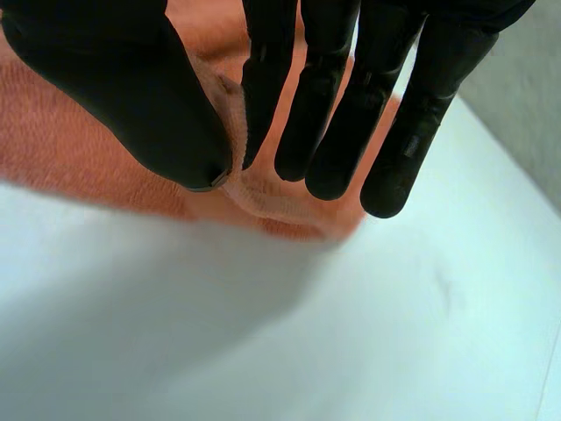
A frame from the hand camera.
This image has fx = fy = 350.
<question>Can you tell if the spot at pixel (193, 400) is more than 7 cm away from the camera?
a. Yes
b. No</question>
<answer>a. Yes</answer>
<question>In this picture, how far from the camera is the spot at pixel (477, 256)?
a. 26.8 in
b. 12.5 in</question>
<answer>b. 12.5 in</answer>
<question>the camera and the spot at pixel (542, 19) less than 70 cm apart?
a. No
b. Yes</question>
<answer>b. Yes</answer>
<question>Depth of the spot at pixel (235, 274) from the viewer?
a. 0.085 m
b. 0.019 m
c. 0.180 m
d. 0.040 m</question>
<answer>c. 0.180 m</answer>
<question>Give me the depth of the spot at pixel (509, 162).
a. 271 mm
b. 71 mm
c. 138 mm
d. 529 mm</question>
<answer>d. 529 mm</answer>
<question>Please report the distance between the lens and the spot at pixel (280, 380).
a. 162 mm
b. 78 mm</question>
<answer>a. 162 mm</answer>
